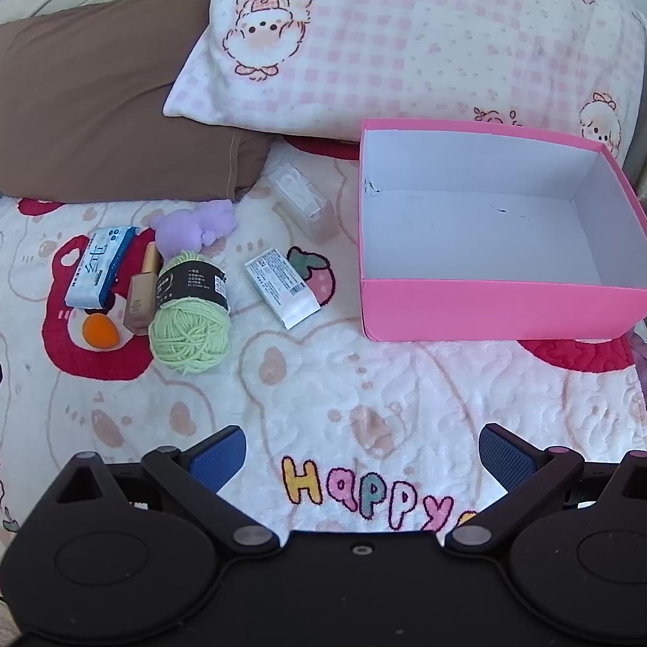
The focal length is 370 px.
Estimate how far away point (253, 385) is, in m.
0.341
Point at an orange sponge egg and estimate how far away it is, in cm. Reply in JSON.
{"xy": [99, 330], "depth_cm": 34.5}
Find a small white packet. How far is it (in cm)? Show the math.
Pixel: (281, 288)
Opposite edges: (264, 299), (298, 275)
Span in pixels = sqrt((298 - 264)**2 + (299 - 275)**2) = 42 px
True span ~ 4.2 cm
Depth = focal length * true span / span in pixels = 370 * 4.2 / 42 = 37.0 cm
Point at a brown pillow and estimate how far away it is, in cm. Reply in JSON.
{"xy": [111, 109], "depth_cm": 35.1}
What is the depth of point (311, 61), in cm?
32.5
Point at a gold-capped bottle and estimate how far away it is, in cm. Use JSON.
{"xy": [142, 293], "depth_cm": 36.0}
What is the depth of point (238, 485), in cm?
30.2
